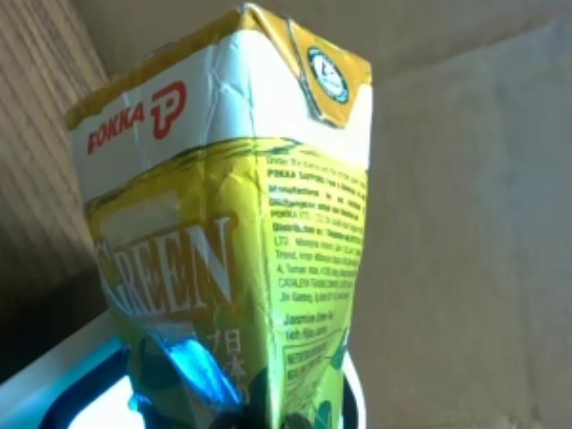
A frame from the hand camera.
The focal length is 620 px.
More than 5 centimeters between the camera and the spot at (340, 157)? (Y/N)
Y
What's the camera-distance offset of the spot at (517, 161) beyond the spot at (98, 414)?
about 7.9 centimeters
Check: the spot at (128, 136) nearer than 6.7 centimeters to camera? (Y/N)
N
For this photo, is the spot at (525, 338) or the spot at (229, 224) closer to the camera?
the spot at (229, 224)
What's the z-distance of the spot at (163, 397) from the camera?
about 11.0 centimeters
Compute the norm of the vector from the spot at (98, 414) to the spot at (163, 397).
about 2.9 centimeters
